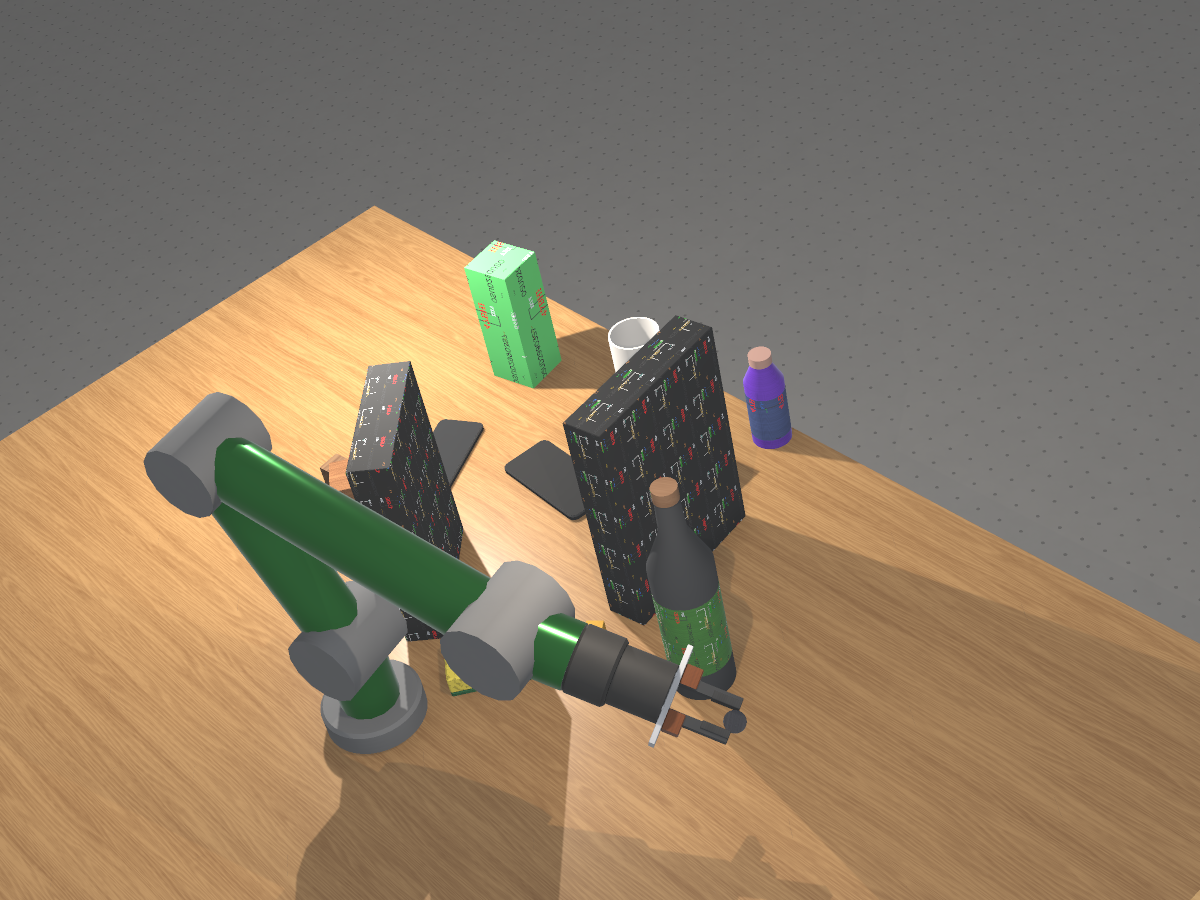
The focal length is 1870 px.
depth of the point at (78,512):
2.61 m.
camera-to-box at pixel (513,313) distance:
2.54 m.
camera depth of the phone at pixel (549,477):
2.47 m.
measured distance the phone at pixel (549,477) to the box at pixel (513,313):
0.24 m.
